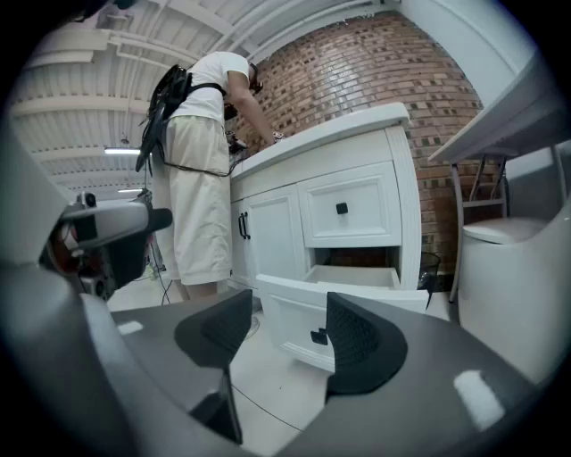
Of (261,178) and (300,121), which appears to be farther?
(300,121)

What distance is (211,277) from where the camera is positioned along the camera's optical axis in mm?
419

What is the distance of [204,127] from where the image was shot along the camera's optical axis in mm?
402

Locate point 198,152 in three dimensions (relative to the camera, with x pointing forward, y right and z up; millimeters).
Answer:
(408, -325, 277)

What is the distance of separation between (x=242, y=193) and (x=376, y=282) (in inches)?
23.96

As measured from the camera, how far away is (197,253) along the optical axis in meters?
0.408

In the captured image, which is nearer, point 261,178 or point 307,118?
point 261,178

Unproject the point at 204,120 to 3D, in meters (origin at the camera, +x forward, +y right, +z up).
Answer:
(0.396, -0.319, 0.414)

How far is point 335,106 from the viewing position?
0.658m

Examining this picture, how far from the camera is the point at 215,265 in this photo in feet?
1.407

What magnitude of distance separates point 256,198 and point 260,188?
46 millimetres

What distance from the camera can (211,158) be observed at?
1.440ft

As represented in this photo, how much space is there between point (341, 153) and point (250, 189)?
0.381m

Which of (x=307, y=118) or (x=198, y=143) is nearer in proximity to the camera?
(x=198, y=143)

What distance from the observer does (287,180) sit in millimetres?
444

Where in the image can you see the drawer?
(300, 319)

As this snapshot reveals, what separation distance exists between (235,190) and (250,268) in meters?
0.384

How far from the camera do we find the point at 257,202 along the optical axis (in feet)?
1.768
